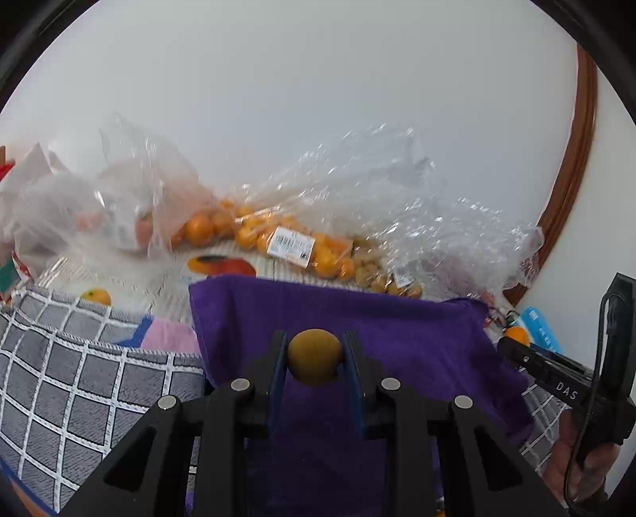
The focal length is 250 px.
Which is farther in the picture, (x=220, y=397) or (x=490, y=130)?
(x=490, y=130)

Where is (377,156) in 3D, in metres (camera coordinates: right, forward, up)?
(0.079, 0.277, 0.152)

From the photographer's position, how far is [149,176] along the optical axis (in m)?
0.153

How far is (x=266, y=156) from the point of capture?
325 millimetres

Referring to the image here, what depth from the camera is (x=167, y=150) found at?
0.573 ft

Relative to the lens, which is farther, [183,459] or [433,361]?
[433,361]

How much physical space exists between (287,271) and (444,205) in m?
0.234

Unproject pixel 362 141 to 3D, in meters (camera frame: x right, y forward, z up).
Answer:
(0.058, 0.259, 0.163)

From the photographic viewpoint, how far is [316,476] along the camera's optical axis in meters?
0.124

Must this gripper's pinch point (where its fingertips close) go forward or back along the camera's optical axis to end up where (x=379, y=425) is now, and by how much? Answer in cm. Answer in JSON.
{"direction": "back", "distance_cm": 6.6}

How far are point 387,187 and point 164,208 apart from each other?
28.5 cm

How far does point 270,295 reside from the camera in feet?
0.716

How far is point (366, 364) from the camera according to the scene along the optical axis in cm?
9.0

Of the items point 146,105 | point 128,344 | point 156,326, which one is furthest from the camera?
point 146,105

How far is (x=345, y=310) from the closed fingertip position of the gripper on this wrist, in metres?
0.123

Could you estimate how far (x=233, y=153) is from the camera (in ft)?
1.036

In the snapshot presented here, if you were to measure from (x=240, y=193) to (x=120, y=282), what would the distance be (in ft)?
0.652

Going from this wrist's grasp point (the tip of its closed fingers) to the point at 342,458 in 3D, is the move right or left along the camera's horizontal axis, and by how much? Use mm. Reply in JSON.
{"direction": "right", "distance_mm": 20}

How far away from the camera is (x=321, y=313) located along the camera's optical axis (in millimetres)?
240

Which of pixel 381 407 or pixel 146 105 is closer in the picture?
pixel 381 407

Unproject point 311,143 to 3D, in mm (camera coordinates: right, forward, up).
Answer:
(-5, 322, 196)

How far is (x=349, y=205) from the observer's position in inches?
12.59

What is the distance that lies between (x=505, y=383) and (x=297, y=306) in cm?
26.9

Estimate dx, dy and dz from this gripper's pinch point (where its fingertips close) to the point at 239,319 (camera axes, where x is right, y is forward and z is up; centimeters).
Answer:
(-6.3, 6.8, -0.2)

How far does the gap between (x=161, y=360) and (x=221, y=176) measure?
281 millimetres

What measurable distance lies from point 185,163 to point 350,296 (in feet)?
0.742

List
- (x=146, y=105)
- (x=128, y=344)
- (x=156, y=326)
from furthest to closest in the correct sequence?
(x=146, y=105) → (x=156, y=326) → (x=128, y=344)
